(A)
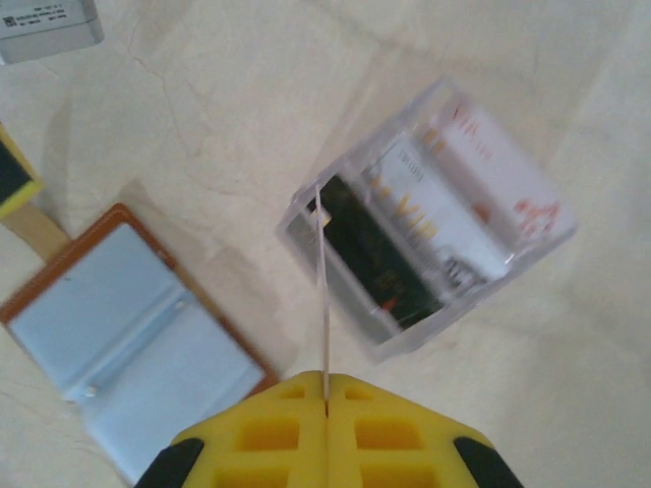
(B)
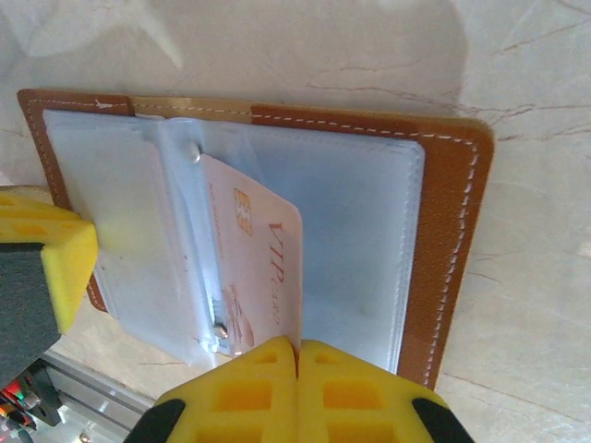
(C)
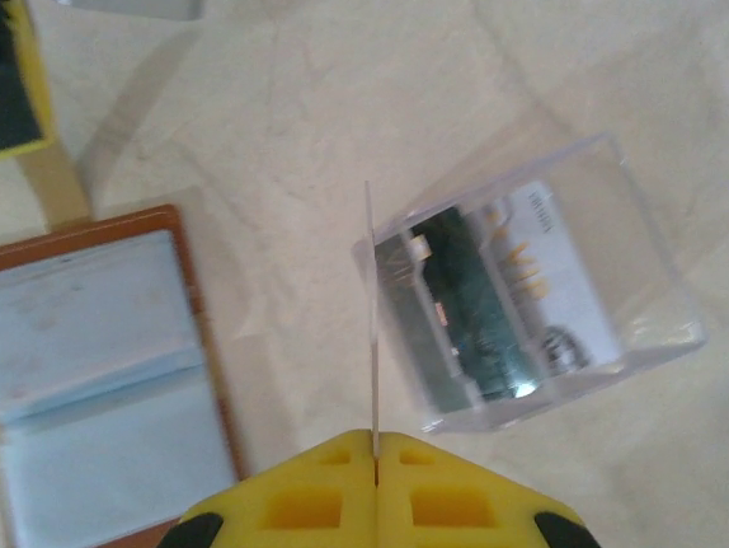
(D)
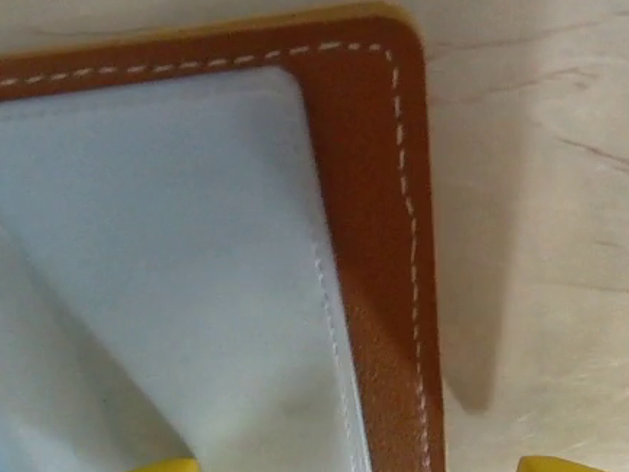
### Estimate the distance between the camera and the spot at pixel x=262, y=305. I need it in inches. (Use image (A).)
9.9in

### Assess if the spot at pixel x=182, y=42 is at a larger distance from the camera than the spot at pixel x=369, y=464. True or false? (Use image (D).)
false

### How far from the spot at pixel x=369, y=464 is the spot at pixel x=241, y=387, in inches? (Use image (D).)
1.0in

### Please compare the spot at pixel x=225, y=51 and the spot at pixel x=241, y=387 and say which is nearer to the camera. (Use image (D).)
the spot at pixel x=225, y=51

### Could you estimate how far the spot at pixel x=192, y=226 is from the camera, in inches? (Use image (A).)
10.2in

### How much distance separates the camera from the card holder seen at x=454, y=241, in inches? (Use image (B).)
3.4in

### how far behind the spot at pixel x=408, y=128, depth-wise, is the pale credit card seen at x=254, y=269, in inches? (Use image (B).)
0.9in

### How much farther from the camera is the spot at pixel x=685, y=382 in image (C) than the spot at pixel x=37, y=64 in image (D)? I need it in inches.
8.0in

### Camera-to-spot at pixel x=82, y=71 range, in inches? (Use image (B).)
4.8in

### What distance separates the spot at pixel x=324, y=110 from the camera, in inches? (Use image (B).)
3.5in

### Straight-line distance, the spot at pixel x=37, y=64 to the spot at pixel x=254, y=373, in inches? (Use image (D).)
2.0in

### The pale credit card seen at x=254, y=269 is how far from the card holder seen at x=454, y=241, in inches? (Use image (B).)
2.1in

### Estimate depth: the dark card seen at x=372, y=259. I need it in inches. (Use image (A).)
8.5in

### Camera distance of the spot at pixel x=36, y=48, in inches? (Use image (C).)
7.7in

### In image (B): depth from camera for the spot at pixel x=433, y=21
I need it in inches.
2.9in

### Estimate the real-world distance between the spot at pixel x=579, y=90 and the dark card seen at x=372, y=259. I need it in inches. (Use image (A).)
7.6in

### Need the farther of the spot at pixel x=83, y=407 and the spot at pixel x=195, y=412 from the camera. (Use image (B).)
the spot at pixel x=83, y=407

